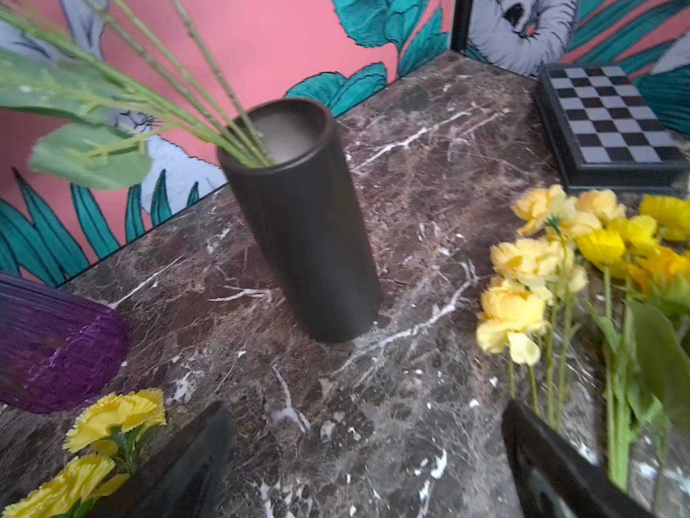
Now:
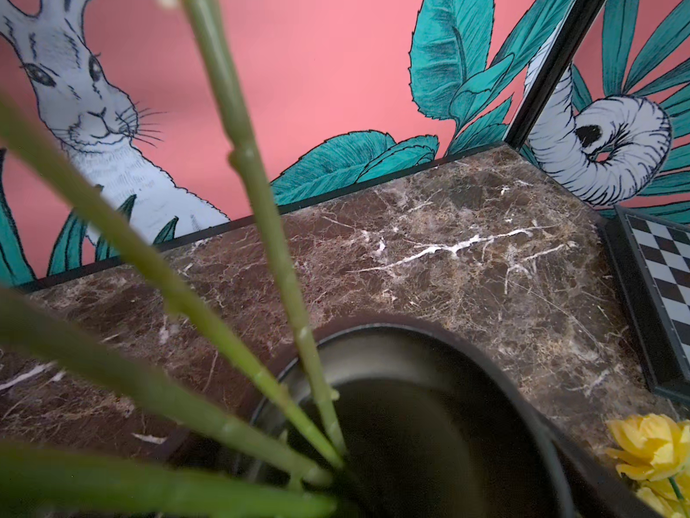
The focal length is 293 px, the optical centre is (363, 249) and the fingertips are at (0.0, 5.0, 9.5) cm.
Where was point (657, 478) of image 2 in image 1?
[539, 226]
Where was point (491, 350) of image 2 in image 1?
[438, 199]
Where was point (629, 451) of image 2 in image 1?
[524, 218]
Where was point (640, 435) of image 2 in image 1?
[527, 202]
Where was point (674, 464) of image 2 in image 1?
[547, 211]
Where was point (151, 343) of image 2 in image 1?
[204, 255]
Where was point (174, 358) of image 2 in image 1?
[220, 259]
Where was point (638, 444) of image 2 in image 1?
[526, 209]
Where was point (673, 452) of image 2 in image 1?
[546, 203]
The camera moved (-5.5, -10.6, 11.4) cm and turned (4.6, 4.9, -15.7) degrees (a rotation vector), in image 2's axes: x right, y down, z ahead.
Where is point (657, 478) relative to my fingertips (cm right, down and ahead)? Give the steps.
In image 1: (539, 226)
Lens distortion: small, but non-square pixels can throw off triangulation
Estimated depth ~ 21.1 cm
Right of the camera ~ 21.2 cm
Down from the camera ~ 15.5 cm
From the fingertips = (right, down, depth) - fingertips = (21.2, 15.5, 21.1) - (0.0, 5.0, 9.5) = (21.2, 10.5, 11.6) cm
Between the fingers? no
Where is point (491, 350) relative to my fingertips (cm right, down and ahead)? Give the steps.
In image 1: (438, 199)
Lens distortion: small, but non-square pixels can throw off triangulation
Estimated depth ~ 30.8 cm
Right of the camera ~ 13.4 cm
Down from the camera ~ 10.0 cm
From the fingertips = (right, down, depth) - fingertips = (13.4, 10.0, 30.8) - (0.0, 5.0, 9.5) = (13.4, 5.0, 21.3) cm
Between the fingers? no
